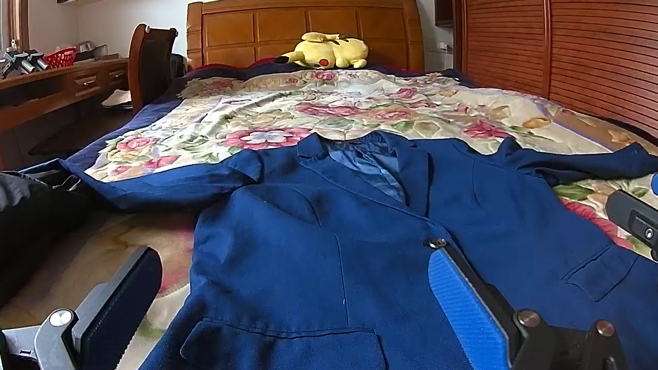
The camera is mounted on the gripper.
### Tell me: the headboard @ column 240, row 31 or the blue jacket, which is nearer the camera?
blue jacket

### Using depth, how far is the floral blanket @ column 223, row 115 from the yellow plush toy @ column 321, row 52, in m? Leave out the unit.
0.88

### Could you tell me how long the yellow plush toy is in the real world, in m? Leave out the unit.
0.38

